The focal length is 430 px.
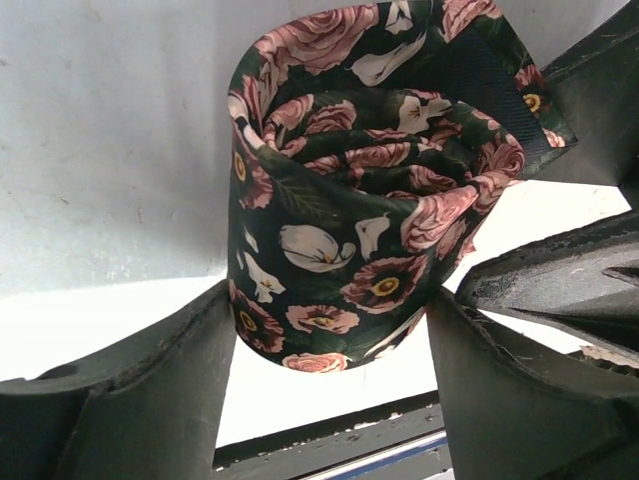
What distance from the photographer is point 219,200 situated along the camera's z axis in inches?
5.49

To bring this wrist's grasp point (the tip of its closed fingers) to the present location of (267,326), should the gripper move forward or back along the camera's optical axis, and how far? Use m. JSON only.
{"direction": "back", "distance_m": 0.029}

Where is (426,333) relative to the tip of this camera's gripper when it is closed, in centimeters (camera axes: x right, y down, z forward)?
(5.7, 3.6, 9.5)

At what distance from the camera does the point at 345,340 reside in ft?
0.392

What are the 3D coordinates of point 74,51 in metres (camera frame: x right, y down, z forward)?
(-0.057, -0.044, 0.101)

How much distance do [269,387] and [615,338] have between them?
0.150m

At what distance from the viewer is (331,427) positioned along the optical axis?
0.859 ft

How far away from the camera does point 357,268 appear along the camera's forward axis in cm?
9.9

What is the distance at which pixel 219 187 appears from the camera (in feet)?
0.449

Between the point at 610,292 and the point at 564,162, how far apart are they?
0.225 feet

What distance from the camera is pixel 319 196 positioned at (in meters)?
0.086

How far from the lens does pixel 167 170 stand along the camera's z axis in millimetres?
127

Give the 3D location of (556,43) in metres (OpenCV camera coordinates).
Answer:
(0.091, -0.075, 0.160)

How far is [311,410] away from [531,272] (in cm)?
17.4

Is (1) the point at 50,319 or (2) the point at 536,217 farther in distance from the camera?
(2) the point at 536,217

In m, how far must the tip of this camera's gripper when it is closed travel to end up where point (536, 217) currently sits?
0.138

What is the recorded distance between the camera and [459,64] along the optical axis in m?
0.126

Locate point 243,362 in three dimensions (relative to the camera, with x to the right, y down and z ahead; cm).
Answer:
(-3.4, 5.4, 19.1)

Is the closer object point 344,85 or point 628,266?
point 628,266

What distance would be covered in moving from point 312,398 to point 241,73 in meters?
0.183

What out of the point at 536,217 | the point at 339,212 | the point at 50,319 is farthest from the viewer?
the point at 536,217

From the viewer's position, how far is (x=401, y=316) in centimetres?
11.9

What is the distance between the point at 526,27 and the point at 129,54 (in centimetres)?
13.2

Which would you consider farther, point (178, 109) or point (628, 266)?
point (178, 109)

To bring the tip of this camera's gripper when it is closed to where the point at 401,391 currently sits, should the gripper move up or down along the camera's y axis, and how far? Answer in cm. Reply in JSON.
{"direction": "down", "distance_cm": 8.0}

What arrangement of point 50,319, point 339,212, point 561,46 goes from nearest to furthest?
point 339,212, point 50,319, point 561,46

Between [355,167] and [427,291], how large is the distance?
41 mm
